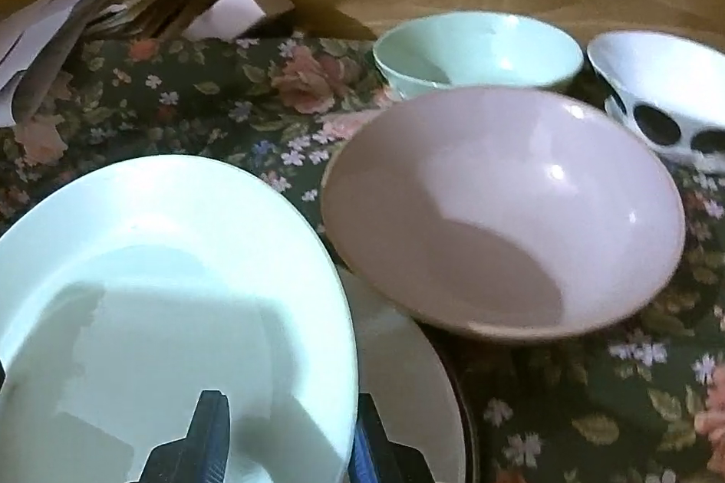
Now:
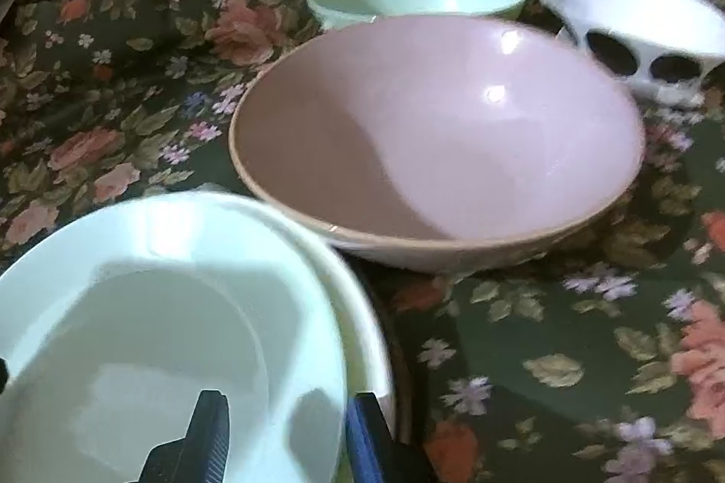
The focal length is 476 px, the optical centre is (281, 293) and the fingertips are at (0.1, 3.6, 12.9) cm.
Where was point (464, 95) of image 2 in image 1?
[526, 169]
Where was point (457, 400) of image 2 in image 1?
[515, 453]
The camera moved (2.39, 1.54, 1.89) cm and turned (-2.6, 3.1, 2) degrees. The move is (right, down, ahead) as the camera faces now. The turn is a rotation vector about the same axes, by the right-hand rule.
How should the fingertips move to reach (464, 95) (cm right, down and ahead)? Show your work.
Match in image 1: (526, 169)
Lens distortion: too large to triangulate
Depth ≈ 20.3 cm
Right of the camera ≈ 8.8 cm
Down from the camera ≈ -9.6 cm
Offset = (right, down, depth) - fingertips = (8.8, -9.6, 20.3) - (0.1, 3.6, 12.9) = (8.7, -13.2, 7.4) cm
Would the fingertips close on that exact spot? no
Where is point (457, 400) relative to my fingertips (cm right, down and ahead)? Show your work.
Match in image 1: (515, 453)
Lens distortion: too large to triangulate
Depth ≈ 14.4 cm
Right of the camera ≈ 5.7 cm
Down from the camera ≈ 3.5 cm
Offset = (right, down, depth) - fingertips = (5.7, 3.5, 14.4) - (0.1, 3.6, 12.9) = (5.6, -0.1, 1.5) cm
Would the fingertips close on that exact spot? no
